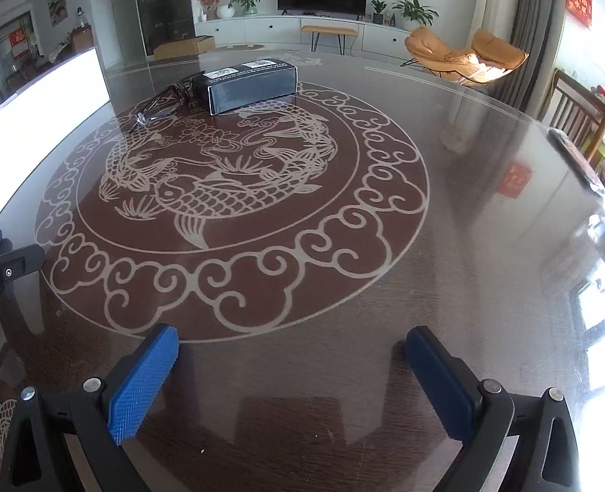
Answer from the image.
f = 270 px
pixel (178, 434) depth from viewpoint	8.2 cm.
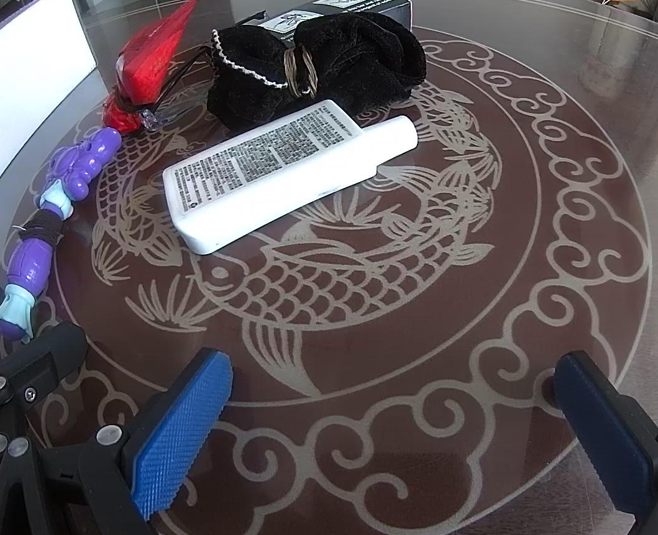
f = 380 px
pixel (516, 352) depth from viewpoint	10.9 cm.
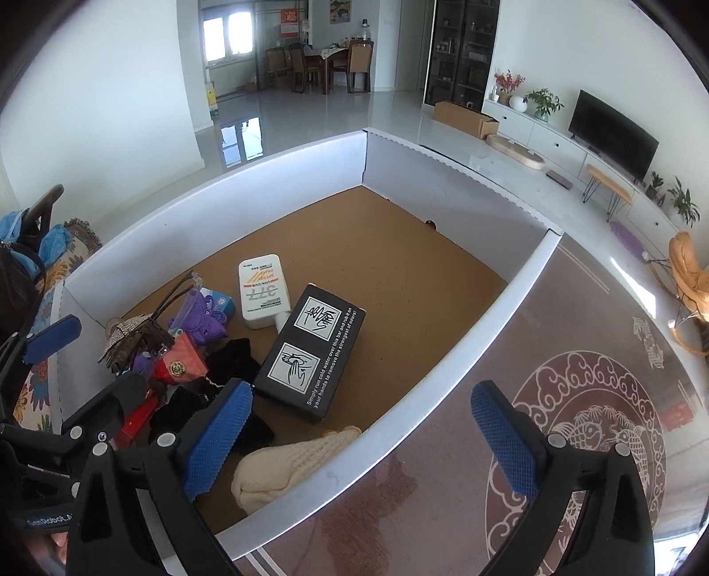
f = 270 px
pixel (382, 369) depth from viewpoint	23.1 cm.
